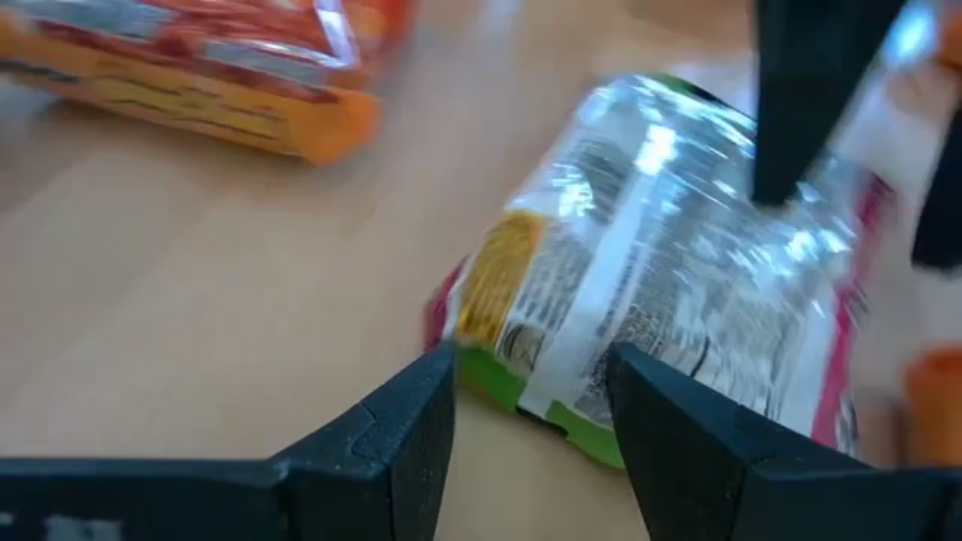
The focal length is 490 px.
After turning this image a quarter turn clockwise, is the green-edged Maruchan packet @ [633, 254] above or below the orange Spicy Chicken packet @ [248, 72]?
below
Would denying that the orange Spicy Chicken packet @ [248, 72] is to the right of the green-edged Maruchan packet @ [633, 254] be a mistake?
no
If y increases upward from the bottom of the image, is the y of the green-edged Maruchan packet @ [633, 254] minus the y of the orange Spicy Chicken packet @ [248, 72] positive or negative?
negative
Going from the top of the image toward the bottom, which do you get to later: the green-edged Maruchan packet @ [633, 254] or the orange Spicy Chicken packet @ [248, 72]?
the green-edged Maruchan packet
